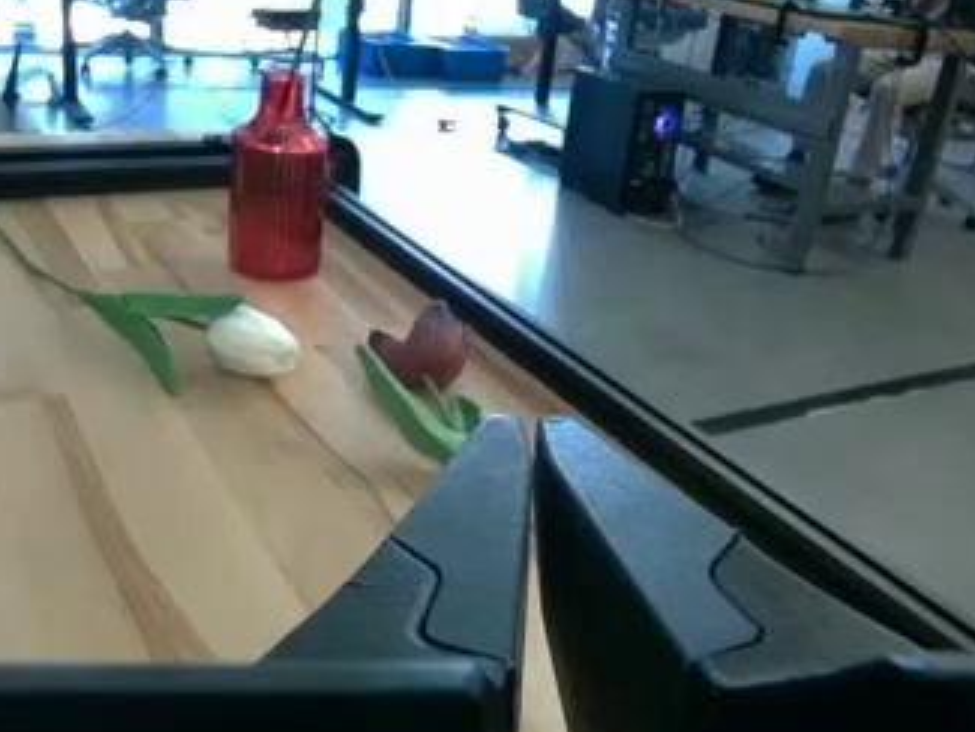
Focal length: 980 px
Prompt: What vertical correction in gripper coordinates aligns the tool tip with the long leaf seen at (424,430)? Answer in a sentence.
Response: The up/down offset of the long leaf seen at (424,430) from the tool axis, in the gripper's frame, is 15.4 cm down.

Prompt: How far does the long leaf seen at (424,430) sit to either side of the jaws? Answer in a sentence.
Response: Relative to the jaws, the side-to-side position of the long leaf seen at (424,430) is 2.5 cm left.

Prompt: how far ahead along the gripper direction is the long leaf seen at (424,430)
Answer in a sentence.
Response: The approach depth from the fingertips to the long leaf seen at (424,430) is about 29.6 cm.

